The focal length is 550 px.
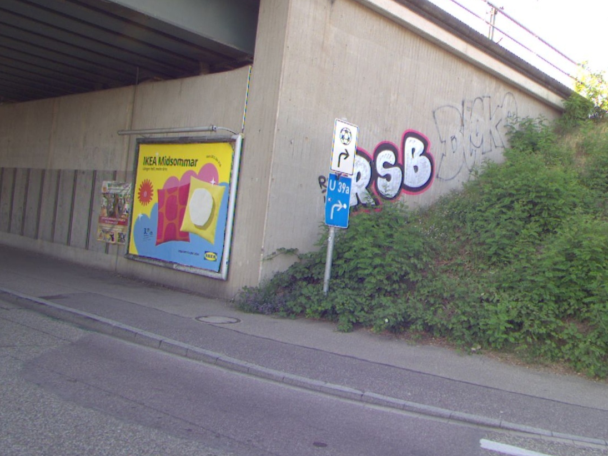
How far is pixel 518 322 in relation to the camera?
25.8 feet

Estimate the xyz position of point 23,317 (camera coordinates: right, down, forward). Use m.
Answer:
(-4.10, 1.30, 8.85)

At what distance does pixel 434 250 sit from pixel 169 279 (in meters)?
5.82

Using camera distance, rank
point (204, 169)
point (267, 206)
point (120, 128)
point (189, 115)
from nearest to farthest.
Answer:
point (267, 206)
point (204, 169)
point (189, 115)
point (120, 128)

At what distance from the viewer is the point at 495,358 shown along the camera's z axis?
24.8 feet

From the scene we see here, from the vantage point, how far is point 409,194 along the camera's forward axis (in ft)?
41.7

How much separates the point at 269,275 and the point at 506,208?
4.95 metres

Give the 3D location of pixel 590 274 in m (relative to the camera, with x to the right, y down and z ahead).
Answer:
(4.60, 0.70, 8.22)

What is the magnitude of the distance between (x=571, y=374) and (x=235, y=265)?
646 cm

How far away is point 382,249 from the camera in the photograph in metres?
10.5

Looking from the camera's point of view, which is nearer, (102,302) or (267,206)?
(102,302)

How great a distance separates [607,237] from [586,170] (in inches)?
163

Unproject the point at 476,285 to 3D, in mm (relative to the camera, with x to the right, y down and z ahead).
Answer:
(3018, 975, 9263)

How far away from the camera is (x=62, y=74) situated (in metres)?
17.0

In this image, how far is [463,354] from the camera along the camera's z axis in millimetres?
7598

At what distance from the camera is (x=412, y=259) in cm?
1074

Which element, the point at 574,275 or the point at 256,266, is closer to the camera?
the point at 574,275

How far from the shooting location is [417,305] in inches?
355

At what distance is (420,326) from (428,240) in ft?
9.50

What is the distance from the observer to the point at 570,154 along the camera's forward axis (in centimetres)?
1330

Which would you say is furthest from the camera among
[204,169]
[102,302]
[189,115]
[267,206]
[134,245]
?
[134,245]

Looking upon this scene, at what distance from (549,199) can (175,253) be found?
25.9ft

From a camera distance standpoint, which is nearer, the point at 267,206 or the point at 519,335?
the point at 519,335
